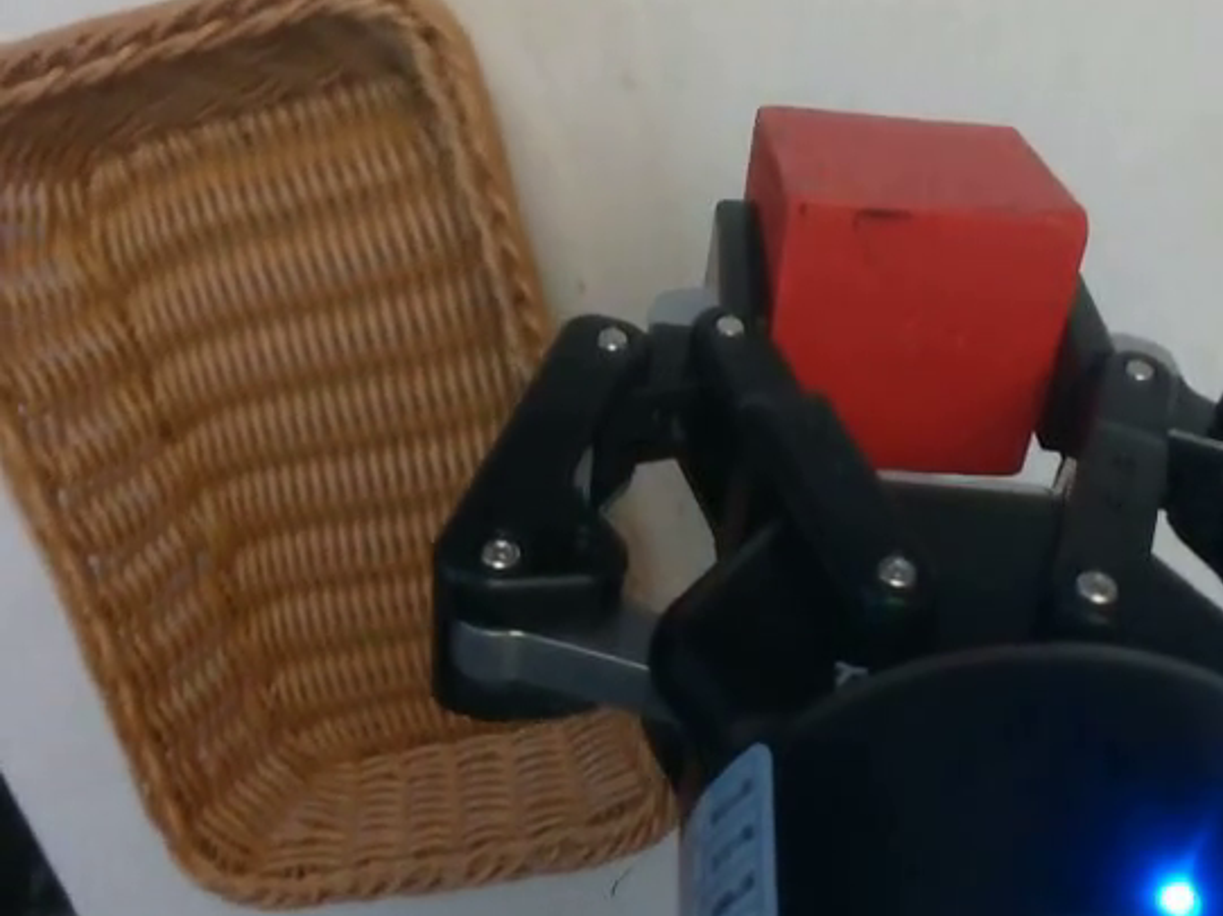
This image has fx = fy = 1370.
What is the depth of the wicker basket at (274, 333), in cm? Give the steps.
True size ≈ 29.4 cm
Edges: (176, 3), (401, 889)
Apparent size = √((401 − 176)² + (889 − 3)²) = 914 px
Distance = focal length × true size / apparent size = 1370 × 29.4 / 914 = 44.1 cm
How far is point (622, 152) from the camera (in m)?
0.45
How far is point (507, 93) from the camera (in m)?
0.44
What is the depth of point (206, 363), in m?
0.47
